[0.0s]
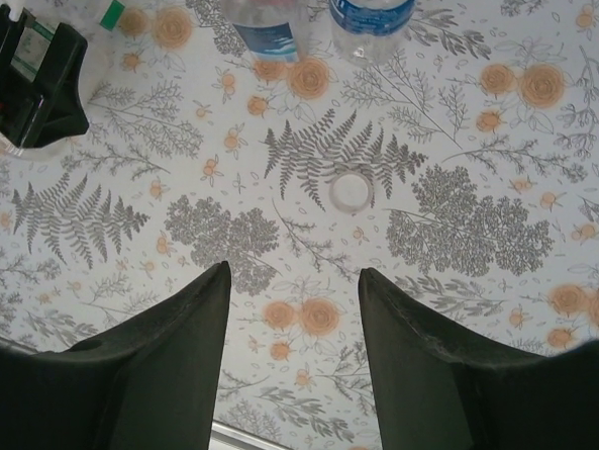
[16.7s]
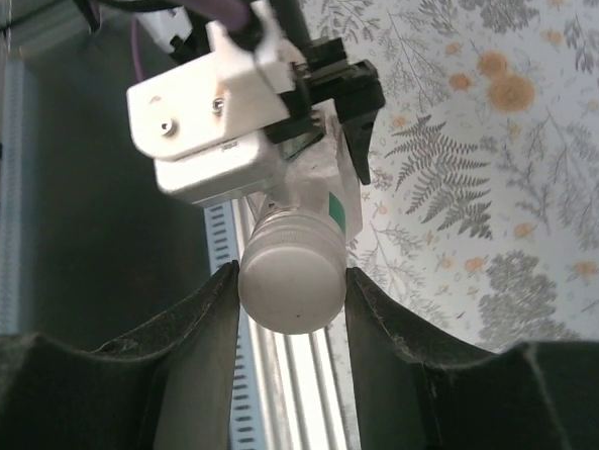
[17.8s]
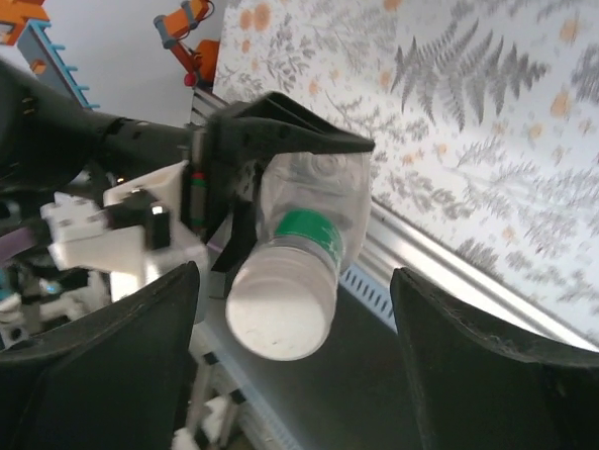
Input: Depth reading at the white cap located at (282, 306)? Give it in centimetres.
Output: I'd say 14.2 cm.
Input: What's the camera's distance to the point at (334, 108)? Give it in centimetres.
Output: It's roughly 51.5 cm from the lens.
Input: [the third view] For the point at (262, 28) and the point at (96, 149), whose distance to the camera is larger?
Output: The point at (262, 28) is farther.
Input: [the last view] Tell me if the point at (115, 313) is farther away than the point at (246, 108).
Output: no
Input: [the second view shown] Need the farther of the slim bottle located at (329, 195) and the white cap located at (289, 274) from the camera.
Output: It's the slim bottle.
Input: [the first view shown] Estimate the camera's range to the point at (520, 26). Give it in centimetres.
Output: About 36.0 cm from the camera.
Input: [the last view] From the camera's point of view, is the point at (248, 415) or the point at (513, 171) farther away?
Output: Looks like the point at (248, 415).
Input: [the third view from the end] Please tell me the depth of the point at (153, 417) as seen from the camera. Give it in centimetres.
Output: Around 7.1 cm.
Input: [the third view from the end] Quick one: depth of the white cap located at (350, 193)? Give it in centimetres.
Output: 39.1 cm or so.
